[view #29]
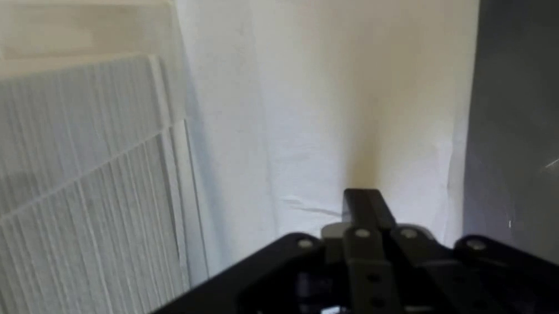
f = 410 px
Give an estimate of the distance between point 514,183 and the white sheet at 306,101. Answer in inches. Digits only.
3.6
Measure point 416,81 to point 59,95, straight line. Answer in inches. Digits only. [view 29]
4.8
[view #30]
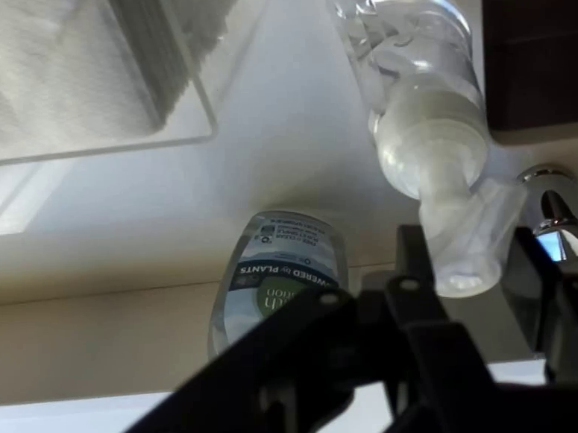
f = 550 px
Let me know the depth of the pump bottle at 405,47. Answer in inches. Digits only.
9.2
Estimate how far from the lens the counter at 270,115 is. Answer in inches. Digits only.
14.4
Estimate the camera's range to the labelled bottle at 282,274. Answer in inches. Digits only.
14.4
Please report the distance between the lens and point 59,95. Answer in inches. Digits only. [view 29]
5.1
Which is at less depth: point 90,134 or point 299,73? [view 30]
point 90,134
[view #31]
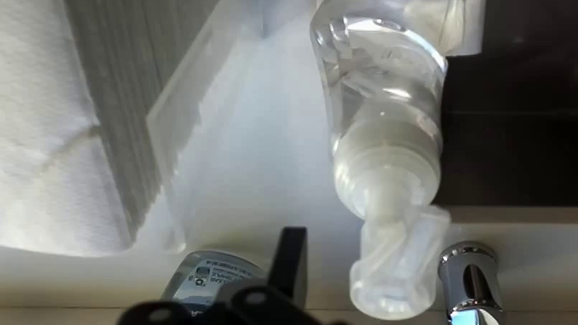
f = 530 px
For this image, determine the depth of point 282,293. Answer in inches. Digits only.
4.7
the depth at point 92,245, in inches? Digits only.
6.2
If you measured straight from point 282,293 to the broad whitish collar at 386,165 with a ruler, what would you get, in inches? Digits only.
3.1
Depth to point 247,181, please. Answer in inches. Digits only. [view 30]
15.9
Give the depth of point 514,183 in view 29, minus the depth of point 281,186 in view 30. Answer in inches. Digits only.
-9.4
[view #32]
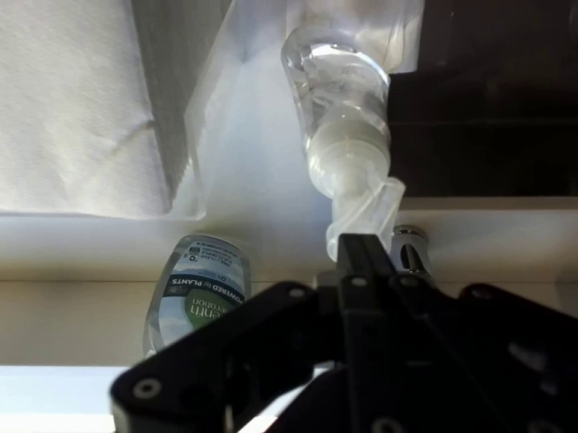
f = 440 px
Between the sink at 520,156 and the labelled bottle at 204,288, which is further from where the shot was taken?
sink
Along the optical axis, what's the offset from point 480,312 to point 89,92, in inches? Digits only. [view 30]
-8.5
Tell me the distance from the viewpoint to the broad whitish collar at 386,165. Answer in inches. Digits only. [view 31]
7.2
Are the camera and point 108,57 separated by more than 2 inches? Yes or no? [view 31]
yes
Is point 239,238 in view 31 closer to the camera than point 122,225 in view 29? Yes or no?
no
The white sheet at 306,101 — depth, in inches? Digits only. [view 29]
6.3
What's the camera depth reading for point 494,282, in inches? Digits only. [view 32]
18.5
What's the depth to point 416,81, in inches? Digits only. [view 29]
6.0
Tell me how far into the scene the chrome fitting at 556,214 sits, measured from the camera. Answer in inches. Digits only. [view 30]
13.1
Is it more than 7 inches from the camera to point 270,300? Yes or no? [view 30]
yes
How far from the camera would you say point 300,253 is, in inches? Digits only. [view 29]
4.5
